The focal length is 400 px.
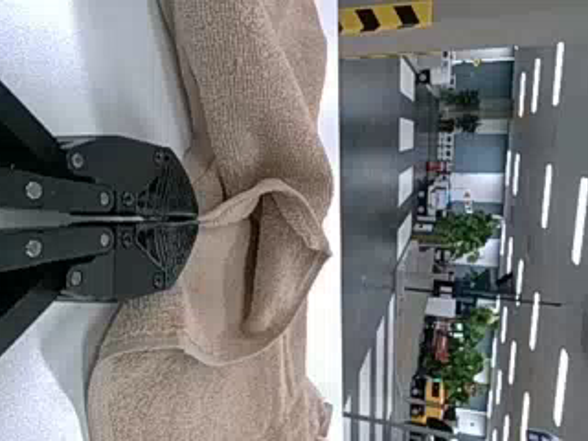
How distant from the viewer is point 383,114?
16.531 feet

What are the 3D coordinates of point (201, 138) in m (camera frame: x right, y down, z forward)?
(-0.062, -0.056, 0.278)

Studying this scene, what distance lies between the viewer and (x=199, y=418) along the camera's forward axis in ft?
0.908

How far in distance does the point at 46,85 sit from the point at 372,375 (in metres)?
5.425

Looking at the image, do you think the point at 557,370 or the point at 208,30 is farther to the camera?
the point at 557,370

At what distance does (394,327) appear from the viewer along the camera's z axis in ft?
21.553

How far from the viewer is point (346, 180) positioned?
359.5cm

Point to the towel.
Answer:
(254, 118)

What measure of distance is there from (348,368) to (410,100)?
17.290 ft

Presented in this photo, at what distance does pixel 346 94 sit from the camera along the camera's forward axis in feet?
11.454

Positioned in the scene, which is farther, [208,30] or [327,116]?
[327,116]

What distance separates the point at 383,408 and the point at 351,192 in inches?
151.70

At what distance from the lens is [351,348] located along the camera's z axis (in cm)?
406.8

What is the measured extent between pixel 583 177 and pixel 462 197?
5526 mm

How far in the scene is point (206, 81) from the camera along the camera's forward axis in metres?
0.249

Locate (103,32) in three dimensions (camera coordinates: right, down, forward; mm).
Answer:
(-97, -97, 212)

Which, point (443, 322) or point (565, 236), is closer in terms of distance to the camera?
point (565, 236)

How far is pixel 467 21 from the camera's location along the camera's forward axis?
5.840 feet
